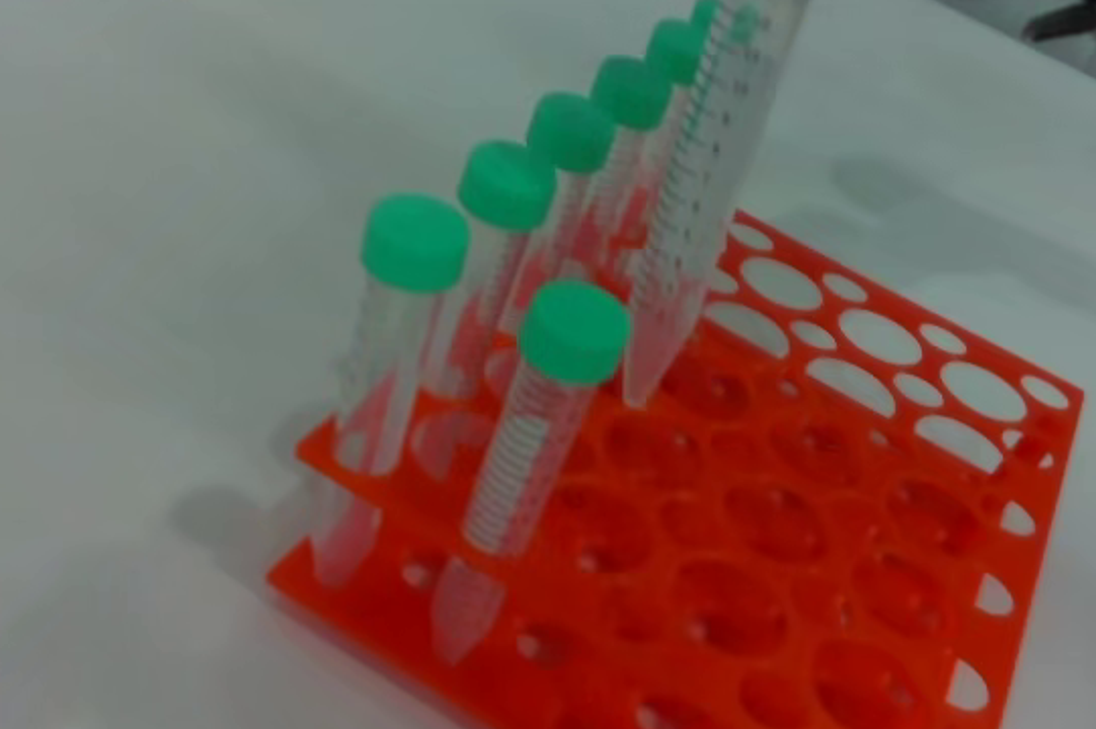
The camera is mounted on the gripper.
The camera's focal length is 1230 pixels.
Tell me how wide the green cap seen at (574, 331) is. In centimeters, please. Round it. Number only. 2
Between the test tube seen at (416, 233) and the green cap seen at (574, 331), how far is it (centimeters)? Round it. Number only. 4
